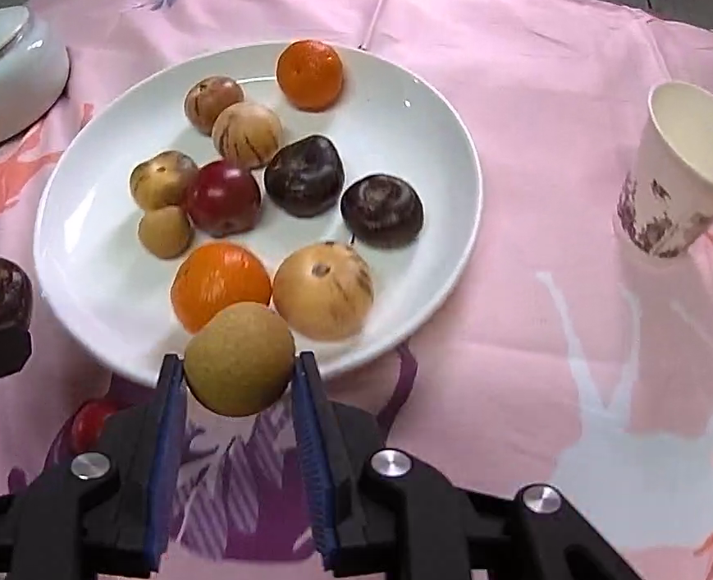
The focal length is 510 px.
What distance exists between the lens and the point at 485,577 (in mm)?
151

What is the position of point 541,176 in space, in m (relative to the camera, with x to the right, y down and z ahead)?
(0.117, -0.066, 0.292)

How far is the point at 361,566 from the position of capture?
0.230ft

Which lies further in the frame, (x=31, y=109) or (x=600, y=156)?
(x=31, y=109)

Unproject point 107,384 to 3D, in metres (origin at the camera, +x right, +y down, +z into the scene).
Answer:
(-0.124, 0.051, 0.233)

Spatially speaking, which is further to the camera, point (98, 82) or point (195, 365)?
point (98, 82)

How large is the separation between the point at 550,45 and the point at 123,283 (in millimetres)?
356

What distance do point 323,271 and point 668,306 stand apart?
0.19 m

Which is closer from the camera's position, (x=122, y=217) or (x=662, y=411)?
(x=662, y=411)

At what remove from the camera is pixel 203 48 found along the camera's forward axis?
0.37 m

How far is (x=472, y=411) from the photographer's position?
0.746ft

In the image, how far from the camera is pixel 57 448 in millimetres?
211

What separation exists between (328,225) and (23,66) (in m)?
0.28

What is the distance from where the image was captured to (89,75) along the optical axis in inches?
14.01

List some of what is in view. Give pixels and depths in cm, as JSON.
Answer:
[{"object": "small tan round fruit", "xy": [239, 368], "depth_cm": 10.7}]

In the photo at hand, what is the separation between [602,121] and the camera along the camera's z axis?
31.0cm

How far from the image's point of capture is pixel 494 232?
0.28 m

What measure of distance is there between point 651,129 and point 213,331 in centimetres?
22.0
